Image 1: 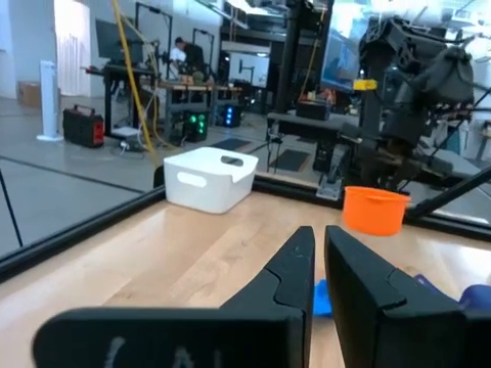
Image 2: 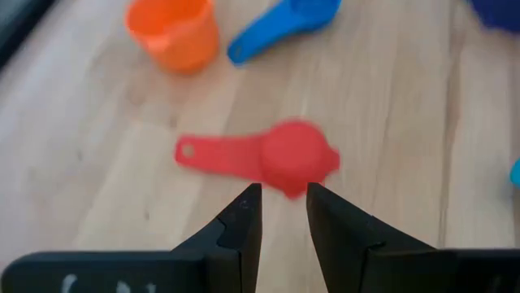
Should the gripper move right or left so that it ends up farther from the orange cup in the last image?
Right.
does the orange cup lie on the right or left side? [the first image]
Right.
